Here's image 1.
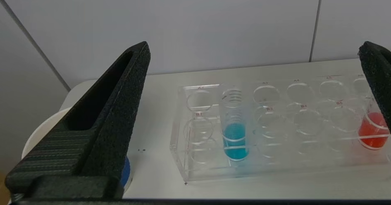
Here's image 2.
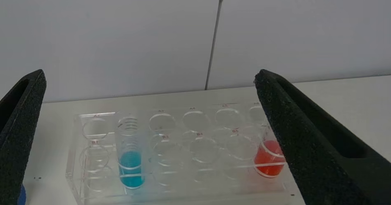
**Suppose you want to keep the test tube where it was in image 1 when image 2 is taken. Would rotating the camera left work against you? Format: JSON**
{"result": "no"}

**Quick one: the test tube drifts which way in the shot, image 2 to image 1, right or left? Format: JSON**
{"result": "right"}

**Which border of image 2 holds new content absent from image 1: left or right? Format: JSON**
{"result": "right"}

